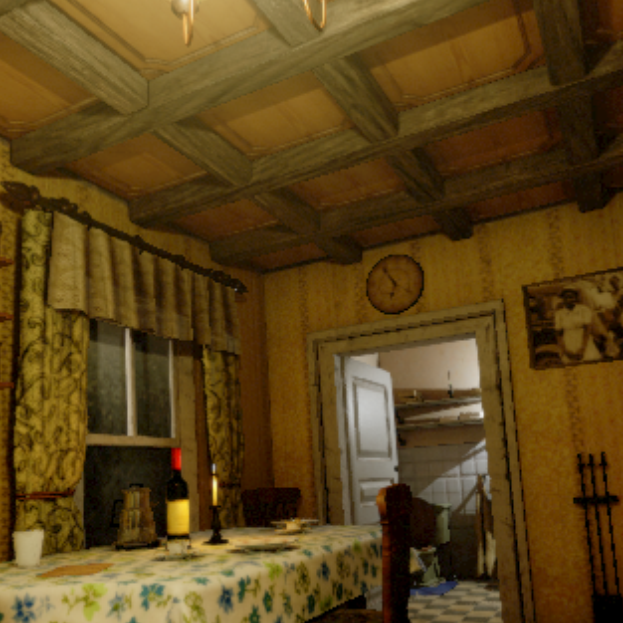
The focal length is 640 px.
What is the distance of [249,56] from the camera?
2.72m

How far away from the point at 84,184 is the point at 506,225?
2.80 meters

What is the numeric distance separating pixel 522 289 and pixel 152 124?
2686 millimetres

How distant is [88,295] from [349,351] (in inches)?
87.0

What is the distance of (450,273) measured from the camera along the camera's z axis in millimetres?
4727

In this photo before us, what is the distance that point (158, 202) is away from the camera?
3949 millimetres

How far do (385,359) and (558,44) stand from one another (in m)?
5.18

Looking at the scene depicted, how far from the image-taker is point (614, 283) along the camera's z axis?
13.8ft

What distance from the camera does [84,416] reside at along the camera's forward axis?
3.18 meters

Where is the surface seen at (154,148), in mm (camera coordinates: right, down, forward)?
(-830, -830, 3489)

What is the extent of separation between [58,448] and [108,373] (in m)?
0.76

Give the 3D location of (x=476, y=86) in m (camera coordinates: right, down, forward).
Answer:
(0.77, -1.02, 3.17)

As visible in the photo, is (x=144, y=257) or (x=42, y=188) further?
(x=144, y=257)

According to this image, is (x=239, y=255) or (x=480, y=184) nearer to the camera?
(x=480, y=184)

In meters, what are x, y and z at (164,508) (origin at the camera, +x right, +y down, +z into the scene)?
(-0.93, 1.26, 3.87)

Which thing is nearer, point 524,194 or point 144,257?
point 144,257

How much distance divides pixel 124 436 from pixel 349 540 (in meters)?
1.55

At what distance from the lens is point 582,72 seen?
9.60 ft

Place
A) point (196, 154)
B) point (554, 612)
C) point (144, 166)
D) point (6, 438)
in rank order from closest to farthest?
point (6, 438), point (196, 154), point (144, 166), point (554, 612)

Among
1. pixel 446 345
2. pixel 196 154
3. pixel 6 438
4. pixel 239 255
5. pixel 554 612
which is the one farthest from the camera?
pixel 446 345

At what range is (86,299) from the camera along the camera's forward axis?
3.30 meters

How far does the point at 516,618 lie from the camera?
3.98 m

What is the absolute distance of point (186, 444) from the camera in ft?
13.4
